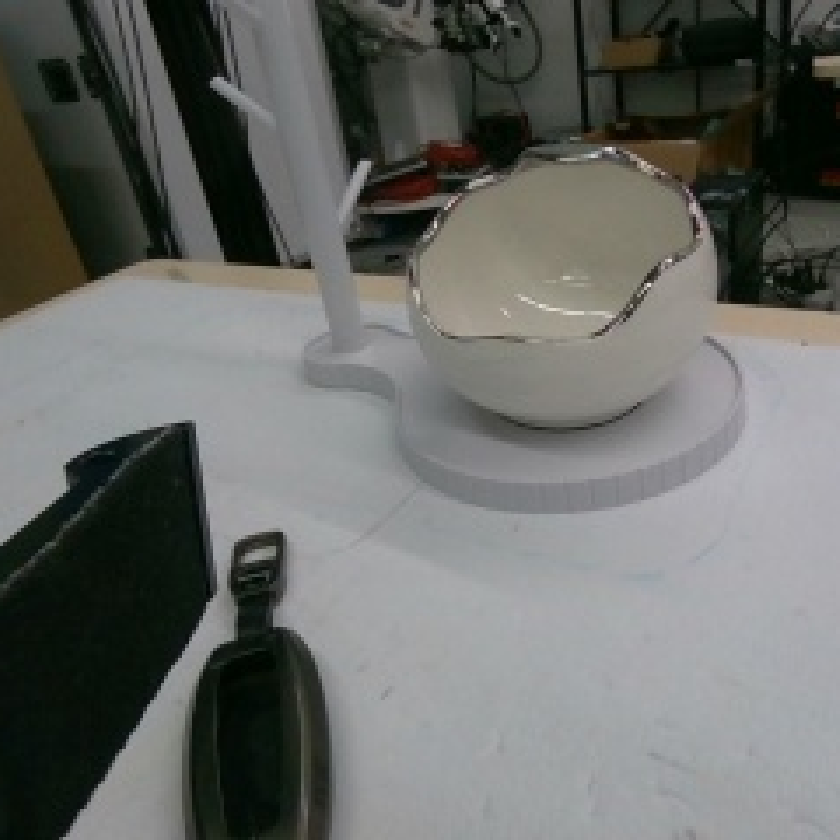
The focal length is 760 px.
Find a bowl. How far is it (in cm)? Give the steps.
Position in the image: (561, 260)
Edge pixels: (563, 148), (563, 425)
Span in pixels = 425 - 148 = 277 px
Real span ≈ 12.7 cm
Depth = focal length * real span / span in pixels = 760 * 12.7 / 277 = 34.8 cm
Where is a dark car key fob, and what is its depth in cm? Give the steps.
Position in the image: (257, 726)
Edge pixels: (197, 686), (320, 686)
Span in pixels = 320 - 197 = 123 px
Real span ≈ 3.8 cm
Depth = focal length * real span / span in pixels = 760 * 3.8 / 123 = 23.5 cm
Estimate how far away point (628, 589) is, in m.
0.269
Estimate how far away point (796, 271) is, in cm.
216.3
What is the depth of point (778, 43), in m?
2.534
